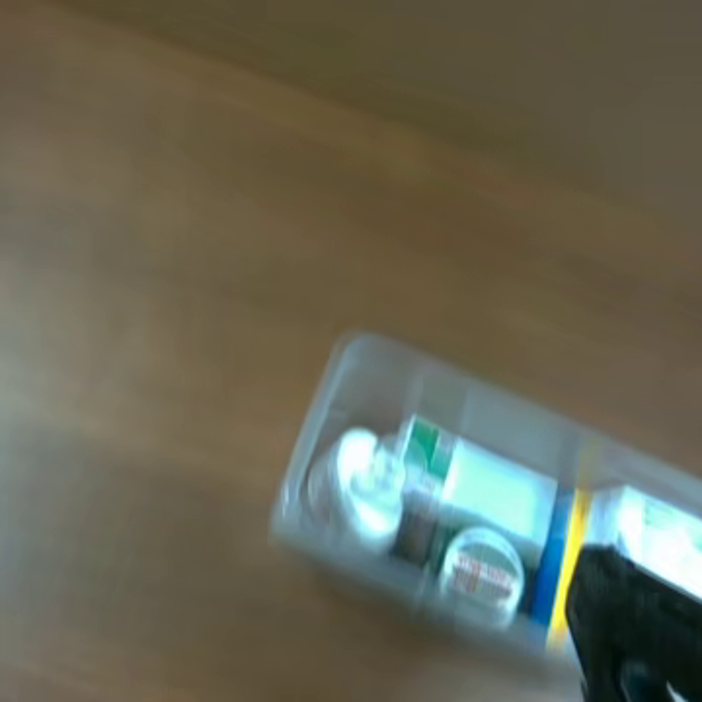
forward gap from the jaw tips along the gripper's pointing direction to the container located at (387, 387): 0.368 meters
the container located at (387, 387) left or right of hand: right
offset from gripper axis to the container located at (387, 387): 0.093 meters right / 0.174 meters down
